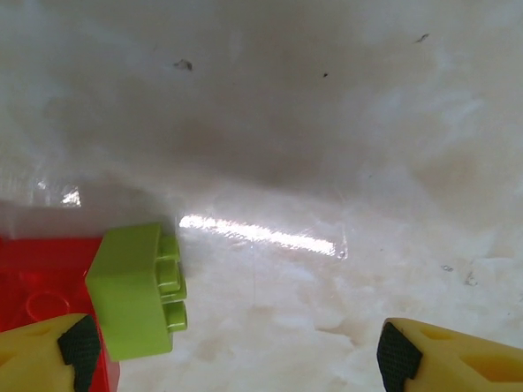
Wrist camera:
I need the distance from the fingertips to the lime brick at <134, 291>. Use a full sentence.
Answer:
The straight-line distance between the gripper tips and the lime brick at <134, 291> is 31 millimeters.
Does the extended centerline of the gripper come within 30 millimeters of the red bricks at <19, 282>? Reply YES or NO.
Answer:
NO.
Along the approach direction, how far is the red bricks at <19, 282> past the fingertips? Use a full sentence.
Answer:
Moving straight along its axis, the tool tip reaches the level of the red bricks at <19, 282> after 14 millimeters.
